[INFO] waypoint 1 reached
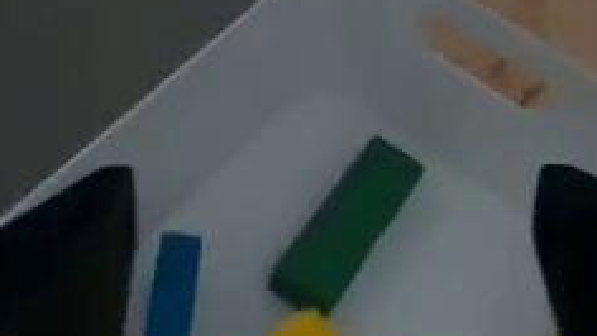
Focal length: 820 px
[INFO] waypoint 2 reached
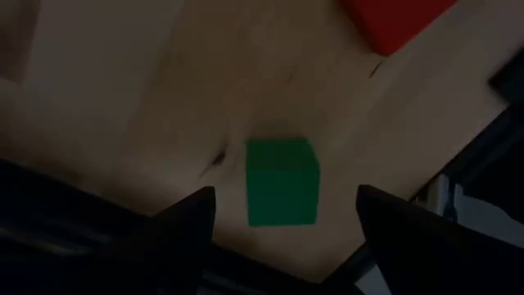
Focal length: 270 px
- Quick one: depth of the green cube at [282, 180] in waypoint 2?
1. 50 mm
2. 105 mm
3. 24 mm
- 2.
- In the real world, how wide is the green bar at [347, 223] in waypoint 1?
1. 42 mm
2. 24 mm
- 2.
